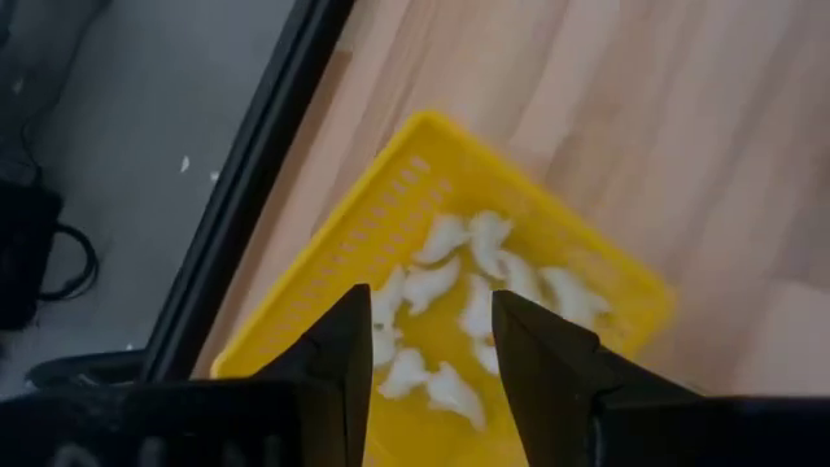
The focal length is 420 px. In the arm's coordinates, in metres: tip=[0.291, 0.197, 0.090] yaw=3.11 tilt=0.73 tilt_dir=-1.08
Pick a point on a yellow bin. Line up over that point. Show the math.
Yellow bin: pixel (436, 173)
Spot straight below the gripper: (524, 328)
Error right in the image ~ -0.028 m
Error up in the image ~ 0.068 m
Image right, in the arm's axes = (cos(yaw), sin(yaw)) = (cos(3.11), sin(3.11)) = (-1.000, 0.032)
Image up, in the arm's axes = (-sin(yaw), cos(yaw)) = (-0.032, -1.000)
Move = error right * image right + error up * image up = -0.028 * (-1.000, 0.032) + 0.068 * (-0.032, -1.000) = (0.026, -0.069) m
Target = tip + move = (0.291, 0.197) + (0.026, -0.069) = (0.317, 0.128) m
Length of the move = sqrt(0.026**2 + (-0.069)**2) = 0.074 m
Lined up already (within 0.02 m)? 0.074 >= 0.02, so no
